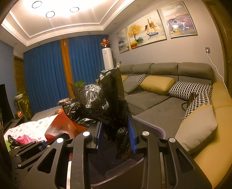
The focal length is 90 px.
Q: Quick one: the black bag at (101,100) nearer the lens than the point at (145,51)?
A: yes
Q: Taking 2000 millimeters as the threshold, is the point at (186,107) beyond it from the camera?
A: no
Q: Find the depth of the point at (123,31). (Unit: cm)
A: 234.5 centimeters
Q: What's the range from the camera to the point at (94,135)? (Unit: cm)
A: 7.7 centimeters
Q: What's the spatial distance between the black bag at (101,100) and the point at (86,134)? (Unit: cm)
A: 5.0 centimeters
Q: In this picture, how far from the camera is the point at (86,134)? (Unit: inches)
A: 3.0 inches
